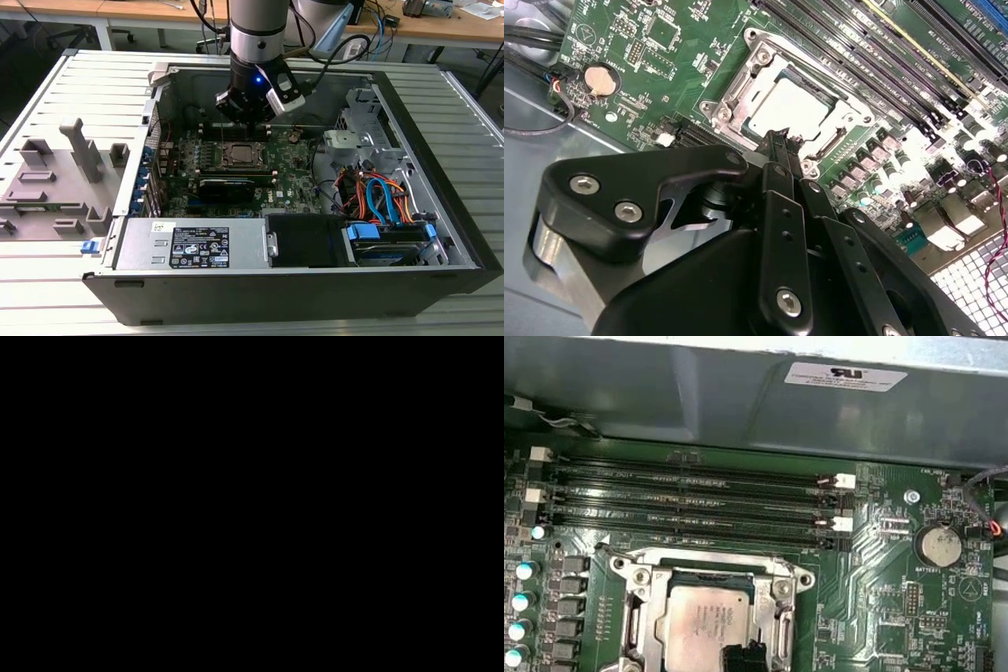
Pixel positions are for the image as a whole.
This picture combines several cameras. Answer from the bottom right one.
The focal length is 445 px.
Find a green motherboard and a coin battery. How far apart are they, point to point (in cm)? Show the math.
Green motherboard: pixel (888, 596), depth: about 22.2 cm
Coin battery: pixel (936, 546), depth: about 21.9 cm
Gap in the image plane: about 3.4 cm
Depth gap = 22.2 - 21.9 = 0.3 cm
Straight-line distance = sqrt(gap in the image plane^2 + depth gap^2) = sqrt(3.4^2 + 0.3^2) = 3.4 cm
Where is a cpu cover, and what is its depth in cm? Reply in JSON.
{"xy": [634, 617], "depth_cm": 21.5}
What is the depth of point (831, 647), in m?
0.219
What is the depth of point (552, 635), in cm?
21.7
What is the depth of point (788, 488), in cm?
22.5
